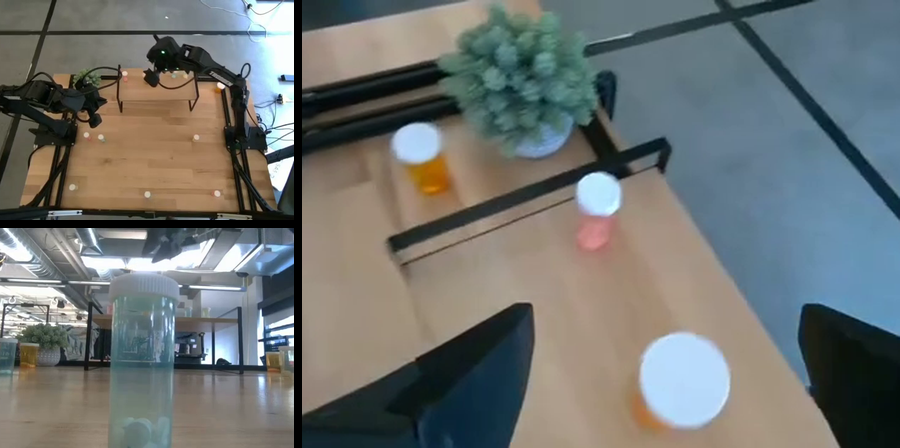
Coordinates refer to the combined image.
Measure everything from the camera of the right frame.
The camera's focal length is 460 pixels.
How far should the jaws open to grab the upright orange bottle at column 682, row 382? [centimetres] 5 centimetres
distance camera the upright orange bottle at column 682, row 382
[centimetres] 22 centimetres
